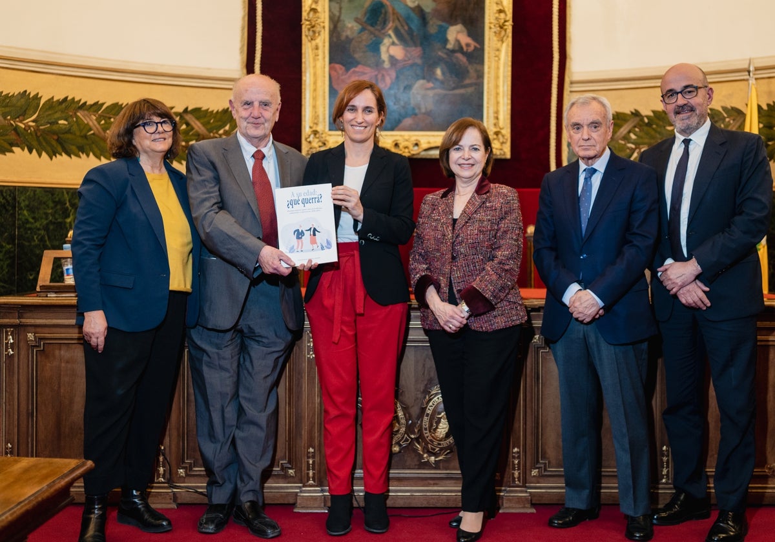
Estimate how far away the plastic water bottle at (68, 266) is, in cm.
344.6
